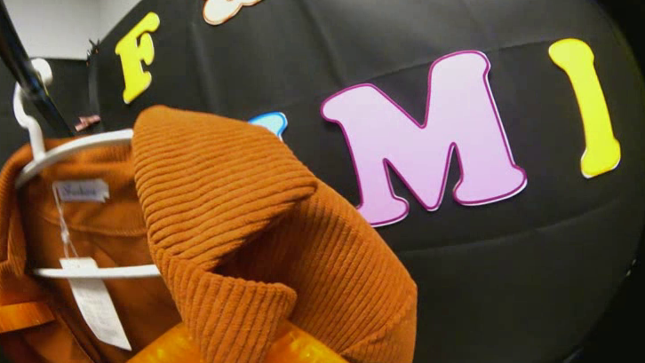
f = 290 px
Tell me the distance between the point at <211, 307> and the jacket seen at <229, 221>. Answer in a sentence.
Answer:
distance from the point at <211, 307> to the jacket seen at <229, 221> is roughly 3.4 cm
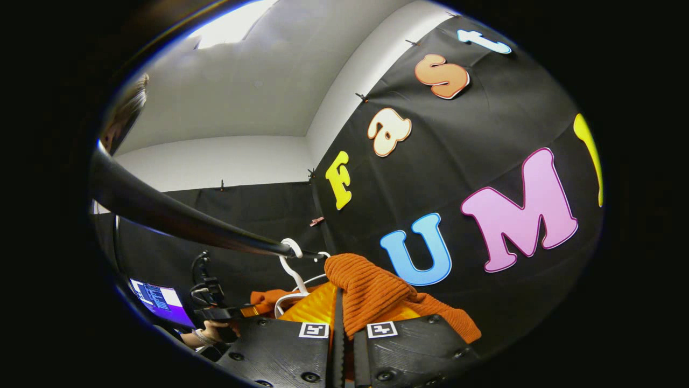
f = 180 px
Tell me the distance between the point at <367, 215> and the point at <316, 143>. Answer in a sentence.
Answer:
distance from the point at <367, 215> to the point at <316, 143> is roughly 161.8 cm
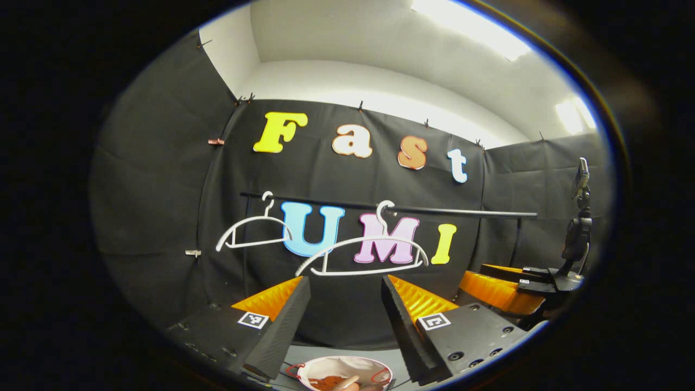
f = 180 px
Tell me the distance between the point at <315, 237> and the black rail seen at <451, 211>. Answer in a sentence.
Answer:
distance from the point at <315, 237> to the black rail seen at <451, 211> is roughly 61.9 cm
